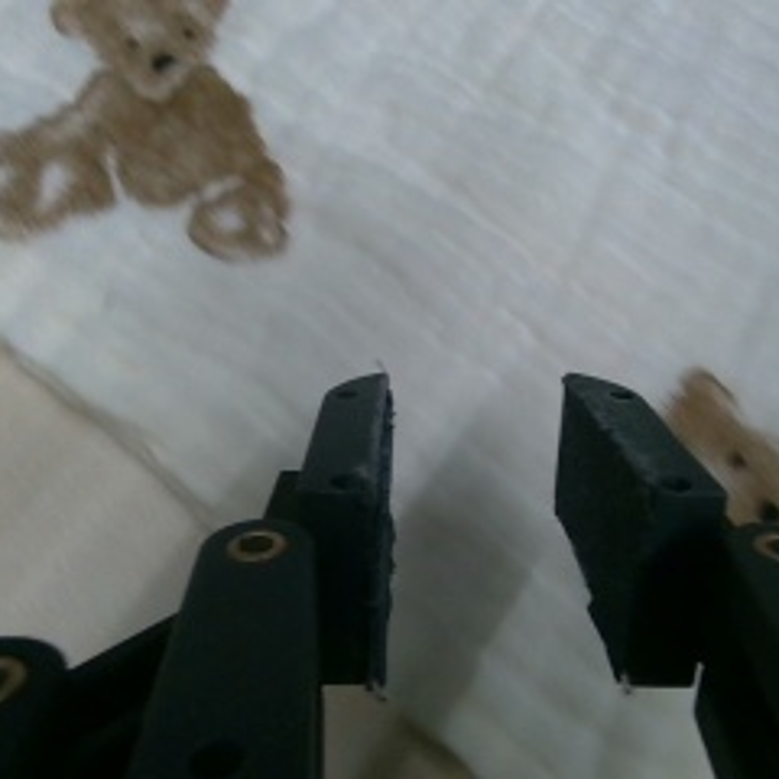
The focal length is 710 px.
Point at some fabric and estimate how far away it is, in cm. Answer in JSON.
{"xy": [628, 189], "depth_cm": 15.5}
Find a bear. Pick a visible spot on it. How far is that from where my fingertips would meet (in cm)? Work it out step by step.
Where the fingertips would meet: at (475, 436), depth: about 11.4 cm
Bear: at (154, 131), depth: about 15.3 cm
Ahead = object depth - fingertip depth = 15.3 - 11.4 = 3.9 cm
Right of the fingertips: about -6.7 cm
Down from the fingertips: about -6.4 cm
Straight-line distance = sqrt(ahead^2 + right^2 + down^2) = sqrt(3.9^2 + (-6.7)^2 + (-6.4)^2) = 10.1 cm
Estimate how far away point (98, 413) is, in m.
0.13
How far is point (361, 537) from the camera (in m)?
0.07
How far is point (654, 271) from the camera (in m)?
0.15
